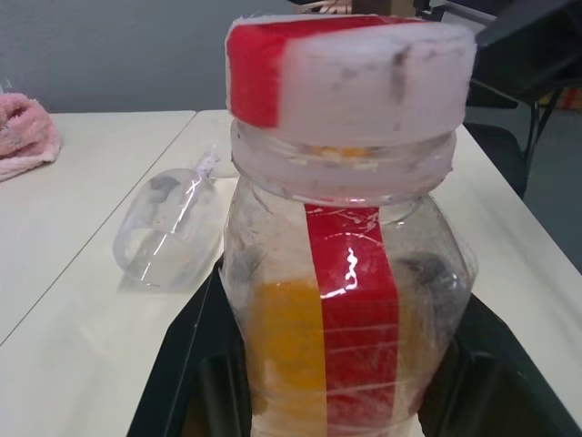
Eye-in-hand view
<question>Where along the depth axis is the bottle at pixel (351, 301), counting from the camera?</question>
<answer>5.5 centimetres</answer>
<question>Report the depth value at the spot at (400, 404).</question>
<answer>6.4 centimetres</answer>
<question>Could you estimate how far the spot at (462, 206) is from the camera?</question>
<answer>34.4 centimetres</answer>
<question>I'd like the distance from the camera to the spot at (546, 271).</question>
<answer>26.9 centimetres</answer>
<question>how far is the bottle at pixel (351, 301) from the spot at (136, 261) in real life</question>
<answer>27.9 centimetres</answer>
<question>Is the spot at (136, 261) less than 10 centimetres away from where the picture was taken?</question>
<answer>no</answer>
